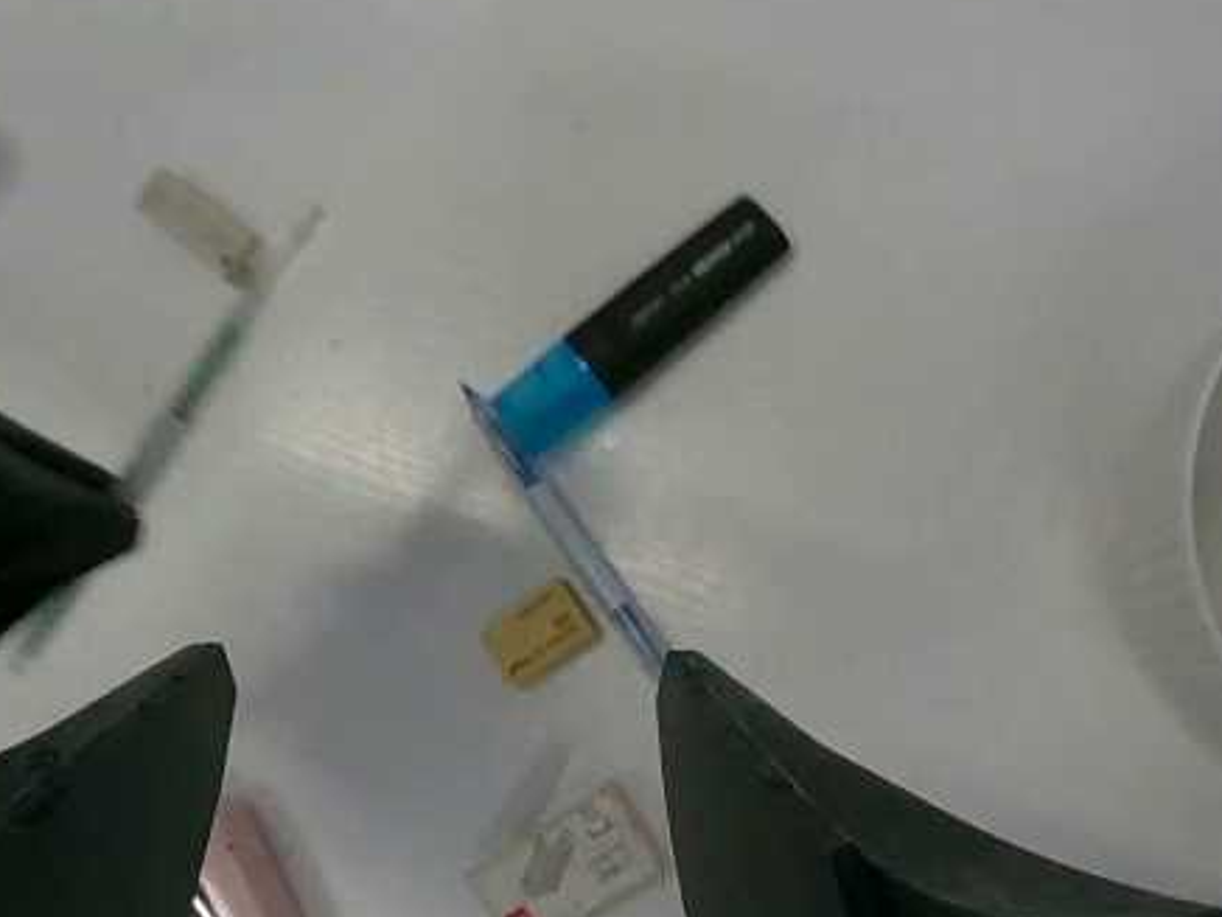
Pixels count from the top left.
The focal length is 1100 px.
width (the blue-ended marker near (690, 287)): 0.025 m.
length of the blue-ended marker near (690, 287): 0.105 m.
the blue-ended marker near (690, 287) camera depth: 0.342 m.
